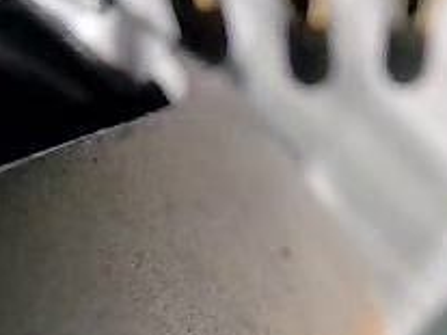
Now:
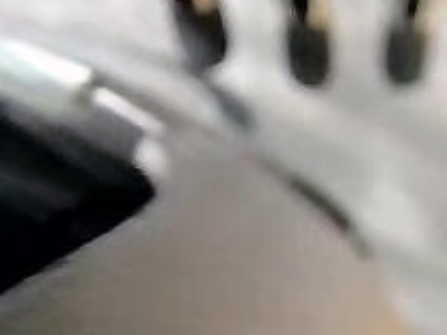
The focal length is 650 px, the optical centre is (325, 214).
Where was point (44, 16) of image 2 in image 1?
out of view
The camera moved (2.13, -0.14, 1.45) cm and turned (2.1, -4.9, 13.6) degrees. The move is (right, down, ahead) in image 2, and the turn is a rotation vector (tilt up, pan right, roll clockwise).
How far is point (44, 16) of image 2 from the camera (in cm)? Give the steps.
Match in image 1: out of view, so can't triangulate
Depth ~ 50.7 cm
